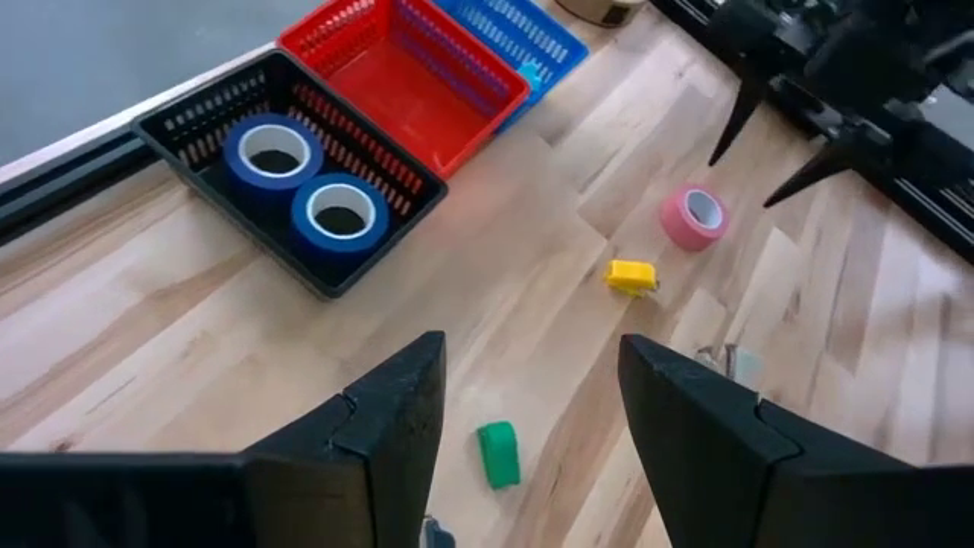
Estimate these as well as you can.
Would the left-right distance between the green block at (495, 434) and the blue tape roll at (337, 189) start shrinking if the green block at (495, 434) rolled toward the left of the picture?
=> yes
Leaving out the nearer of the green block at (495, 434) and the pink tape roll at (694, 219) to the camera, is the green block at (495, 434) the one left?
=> no
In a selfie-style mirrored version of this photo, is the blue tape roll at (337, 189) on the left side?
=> no
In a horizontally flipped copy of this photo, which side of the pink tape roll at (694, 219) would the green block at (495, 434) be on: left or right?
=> right
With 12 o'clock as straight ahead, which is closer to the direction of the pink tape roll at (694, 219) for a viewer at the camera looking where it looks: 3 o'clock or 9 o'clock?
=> 3 o'clock
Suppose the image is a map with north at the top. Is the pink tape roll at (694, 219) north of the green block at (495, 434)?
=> yes
